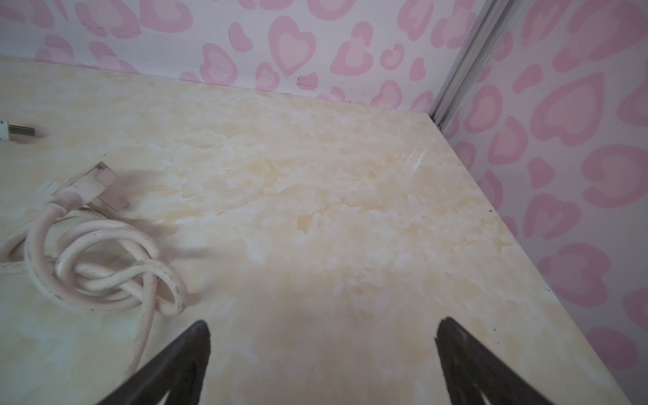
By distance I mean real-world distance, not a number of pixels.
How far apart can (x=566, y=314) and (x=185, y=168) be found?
1.277 ft

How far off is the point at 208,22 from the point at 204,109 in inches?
5.05

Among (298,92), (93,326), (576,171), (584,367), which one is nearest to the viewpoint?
(93,326)

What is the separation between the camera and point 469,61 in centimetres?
37.2

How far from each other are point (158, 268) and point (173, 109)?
0.244 m

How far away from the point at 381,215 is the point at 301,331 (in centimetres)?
13.6

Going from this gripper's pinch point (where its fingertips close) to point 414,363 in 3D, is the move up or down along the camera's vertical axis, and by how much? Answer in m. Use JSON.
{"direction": "down", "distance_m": 0.056}

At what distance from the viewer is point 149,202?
0.662 ft

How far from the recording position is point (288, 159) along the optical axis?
275 millimetres

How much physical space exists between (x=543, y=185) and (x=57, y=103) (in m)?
0.599

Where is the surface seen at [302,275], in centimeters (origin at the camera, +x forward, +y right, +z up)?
(18.7, -1.6, -5.6)

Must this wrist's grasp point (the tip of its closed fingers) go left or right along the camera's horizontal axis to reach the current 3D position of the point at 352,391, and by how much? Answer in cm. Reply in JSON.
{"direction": "right", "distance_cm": 2.1}

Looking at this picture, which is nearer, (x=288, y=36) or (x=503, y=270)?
(x=503, y=270)

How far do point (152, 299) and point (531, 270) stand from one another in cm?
33.3

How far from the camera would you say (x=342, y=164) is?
28.6 cm

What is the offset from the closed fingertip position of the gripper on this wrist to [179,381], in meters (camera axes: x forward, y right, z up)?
(-0.019, -0.047, -0.005)

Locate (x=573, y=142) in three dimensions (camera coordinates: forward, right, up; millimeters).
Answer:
(261, 290, 66)

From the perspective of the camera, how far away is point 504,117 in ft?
1.121

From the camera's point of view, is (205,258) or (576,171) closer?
(205,258)

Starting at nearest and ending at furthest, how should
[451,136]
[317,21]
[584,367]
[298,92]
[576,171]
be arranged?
[584,367] → [576,171] → [317,21] → [298,92] → [451,136]

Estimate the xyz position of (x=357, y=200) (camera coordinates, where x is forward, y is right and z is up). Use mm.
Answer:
(251, 39, 3)

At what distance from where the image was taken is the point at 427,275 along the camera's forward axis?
0.207m

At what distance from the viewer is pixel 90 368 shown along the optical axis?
130 millimetres

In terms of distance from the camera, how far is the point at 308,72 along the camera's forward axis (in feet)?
1.278

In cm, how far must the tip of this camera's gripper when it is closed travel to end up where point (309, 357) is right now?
7.4

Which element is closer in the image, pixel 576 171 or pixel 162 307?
pixel 162 307

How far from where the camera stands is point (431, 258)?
22.0cm
